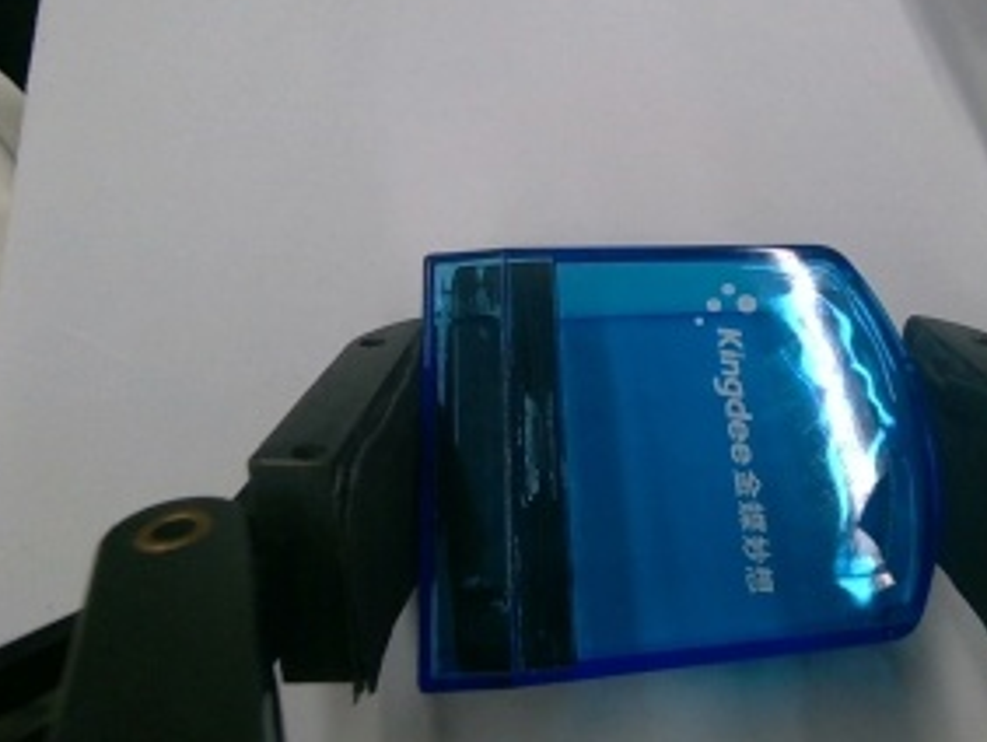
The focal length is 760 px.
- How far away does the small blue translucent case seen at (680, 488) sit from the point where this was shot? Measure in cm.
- roughly 7.8 cm
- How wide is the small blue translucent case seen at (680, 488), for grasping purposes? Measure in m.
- roughly 0.053 m
